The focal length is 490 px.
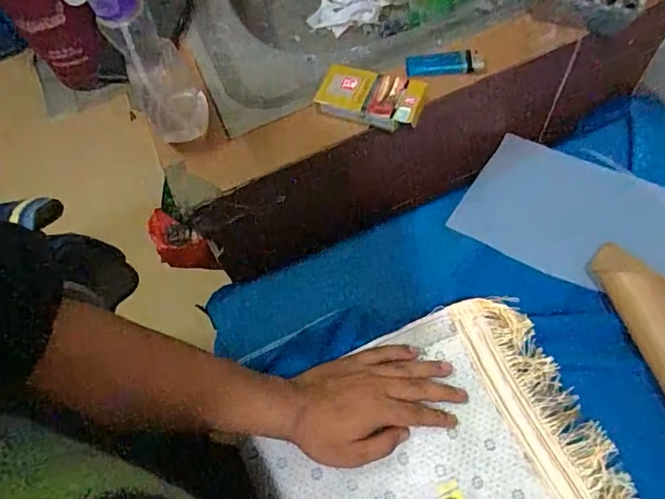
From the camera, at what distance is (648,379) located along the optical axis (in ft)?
1.533

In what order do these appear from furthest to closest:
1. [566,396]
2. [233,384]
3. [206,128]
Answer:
[206,128], [566,396], [233,384]

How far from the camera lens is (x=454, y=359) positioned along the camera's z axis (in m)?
0.494

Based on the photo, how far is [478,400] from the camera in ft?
1.570

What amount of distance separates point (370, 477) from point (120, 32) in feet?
1.478

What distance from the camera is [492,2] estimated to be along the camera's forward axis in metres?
0.556

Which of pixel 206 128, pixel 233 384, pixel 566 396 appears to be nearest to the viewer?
pixel 233 384

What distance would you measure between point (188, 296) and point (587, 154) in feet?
2.176

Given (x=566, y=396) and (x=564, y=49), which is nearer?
(x=566, y=396)

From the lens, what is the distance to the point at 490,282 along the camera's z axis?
528 millimetres

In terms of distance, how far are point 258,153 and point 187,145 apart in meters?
0.077

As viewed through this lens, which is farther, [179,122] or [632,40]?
[632,40]

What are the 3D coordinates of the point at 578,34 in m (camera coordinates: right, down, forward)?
(0.255, -0.223, 0.511)

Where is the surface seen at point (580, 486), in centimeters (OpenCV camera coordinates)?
(21.9, 20.9, 43.6)

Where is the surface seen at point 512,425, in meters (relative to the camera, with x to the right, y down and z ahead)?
(0.170, 0.167, 0.467)

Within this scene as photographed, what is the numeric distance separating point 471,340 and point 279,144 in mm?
278

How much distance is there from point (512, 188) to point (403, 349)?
23.8 cm

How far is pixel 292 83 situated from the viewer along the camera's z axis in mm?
550

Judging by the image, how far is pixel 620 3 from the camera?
47.6cm

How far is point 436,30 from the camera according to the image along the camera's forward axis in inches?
21.91

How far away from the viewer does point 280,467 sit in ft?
1.540

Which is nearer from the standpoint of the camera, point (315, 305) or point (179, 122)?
point (179, 122)

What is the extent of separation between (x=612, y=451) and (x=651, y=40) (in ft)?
1.502
